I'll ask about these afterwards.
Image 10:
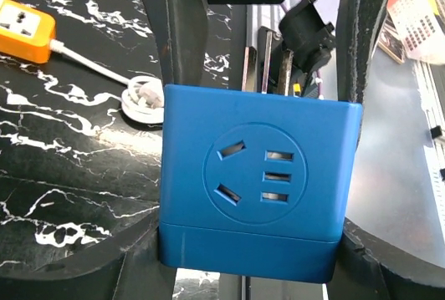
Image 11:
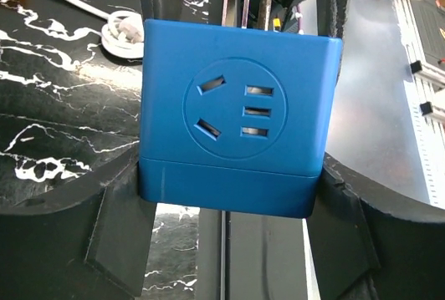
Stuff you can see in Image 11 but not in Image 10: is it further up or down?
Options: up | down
down
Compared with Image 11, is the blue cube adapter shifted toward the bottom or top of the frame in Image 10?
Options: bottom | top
bottom
